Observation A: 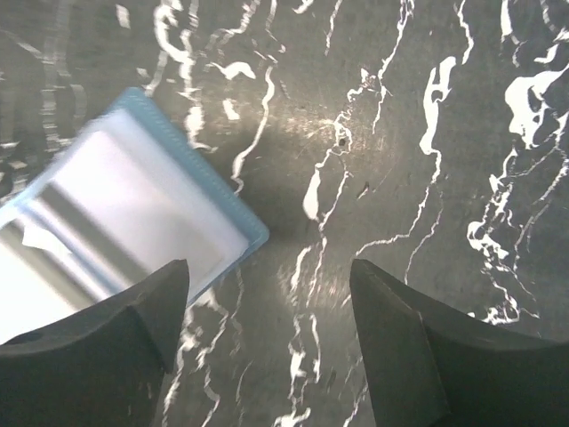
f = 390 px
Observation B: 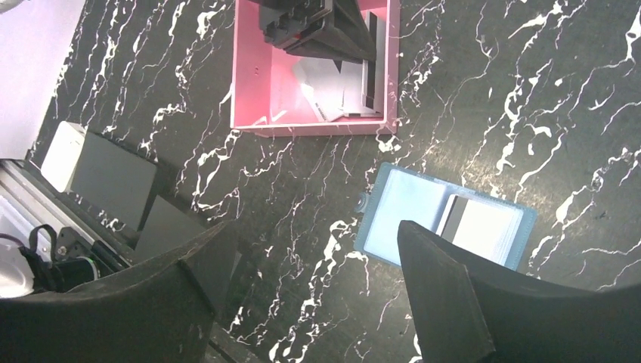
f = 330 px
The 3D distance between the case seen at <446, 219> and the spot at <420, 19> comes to 22.0cm.
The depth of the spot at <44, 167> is 54.8cm.
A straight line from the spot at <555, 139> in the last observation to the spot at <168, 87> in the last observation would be 49.3cm long.
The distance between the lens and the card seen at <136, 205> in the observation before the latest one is 19.1cm.
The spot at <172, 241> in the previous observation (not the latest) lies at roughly 19.6cm from the camera.
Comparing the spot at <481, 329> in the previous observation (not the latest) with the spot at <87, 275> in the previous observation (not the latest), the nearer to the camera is the spot at <481, 329> in the previous observation (not the latest).
